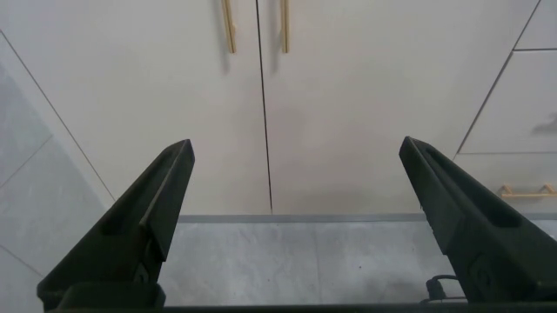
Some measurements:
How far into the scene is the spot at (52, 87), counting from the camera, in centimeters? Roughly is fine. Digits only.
48
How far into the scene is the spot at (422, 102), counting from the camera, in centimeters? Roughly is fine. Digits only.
50
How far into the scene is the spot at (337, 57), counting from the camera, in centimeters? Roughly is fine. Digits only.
45
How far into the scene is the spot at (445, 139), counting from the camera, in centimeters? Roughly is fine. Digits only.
56
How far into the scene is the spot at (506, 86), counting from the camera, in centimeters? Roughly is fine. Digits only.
48
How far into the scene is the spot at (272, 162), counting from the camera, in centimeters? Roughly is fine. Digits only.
60
